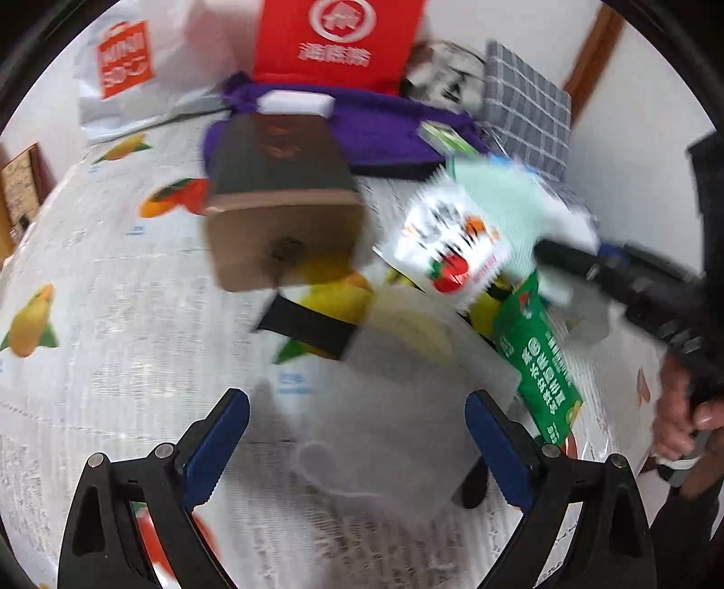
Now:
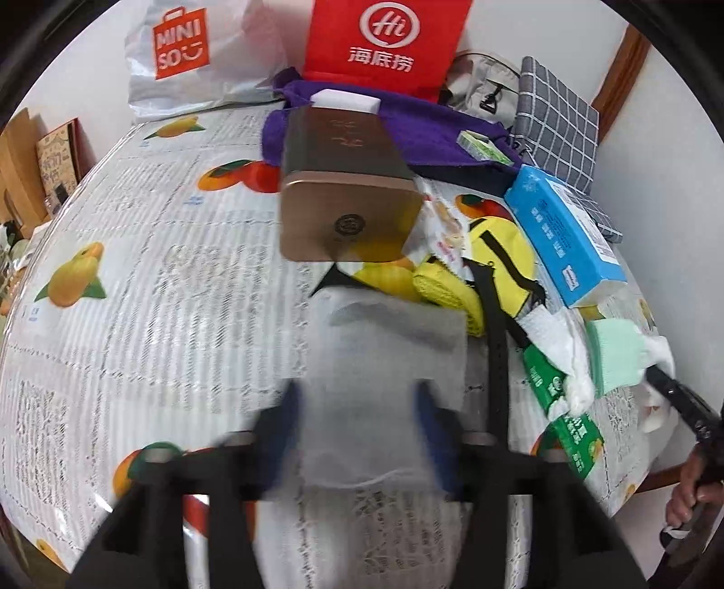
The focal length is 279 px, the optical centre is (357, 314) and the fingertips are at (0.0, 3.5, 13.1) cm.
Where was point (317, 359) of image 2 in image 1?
[259, 404]
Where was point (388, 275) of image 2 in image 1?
[338, 298]
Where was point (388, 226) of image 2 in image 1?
[329, 243]
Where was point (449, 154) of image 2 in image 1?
[407, 150]
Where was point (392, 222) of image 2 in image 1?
[332, 239]
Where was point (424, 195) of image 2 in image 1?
[366, 205]
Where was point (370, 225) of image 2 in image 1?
[309, 246]
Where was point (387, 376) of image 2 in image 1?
[333, 413]
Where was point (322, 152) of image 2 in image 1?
[252, 171]
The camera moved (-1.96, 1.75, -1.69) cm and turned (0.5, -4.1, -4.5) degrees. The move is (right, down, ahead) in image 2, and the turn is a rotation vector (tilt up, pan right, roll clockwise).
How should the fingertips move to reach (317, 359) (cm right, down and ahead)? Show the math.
Match in image 1: (259, 404)
Lens distortion: too large to triangulate
Depth by eye: about 14.6 cm
Right of the camera = (x - centre x) * depth / focal length = (317 - 357) * 14.6 / 279 = -2.1 cm
Down from the camera = (y - centre y) * depth / focal length = (359 - 314) * 14.6 / 279 = 2.4 cm
From the fingertips = (right, down, depth) - fingertips = (-2.1, 2.4, 14.6) - (0.0, 3.5, 13.1) = (-2.1, -1.1, 1.5) cm
Would the fingertips close on that exact spot? no
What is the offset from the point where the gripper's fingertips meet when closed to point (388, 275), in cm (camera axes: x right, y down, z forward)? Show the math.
Match in image 1: (338, 298)
Lens distortion: small
Corrected for the turn = (338, 298) rotated by (-0.5, 4.1, 4.5) degrees = (359, 300)
Shift in x = 359 - 388 = -29 px
Pixels from centre = 359 - 357 = 2 px
Depth = (focal length * move right - pixels from centre * move ahead) / shift = (279 * (-1.96) - 2 * (-1.69)) / (-29) = (-546.84 - (-3.38)) / (-29) = -543.46 / (-29) = 18.7 cm
Right of the camera = (x - centre x) * depth / focal length = (388 - 357) * 18.7 / 279 = 2.1 cm
Down from the camera = (y - centre y) * depth / focal length = (275 - 314) * 18.7 / 279 = -2.6 cm
From the fingertips = (right, down, depth) - fingertips = (2.1, -2.6, 18.7) - (0.0, 3.5, 13.1) = (2.1, -6.1, 5.6) cm
Would the fingertips close on that exact spot? no
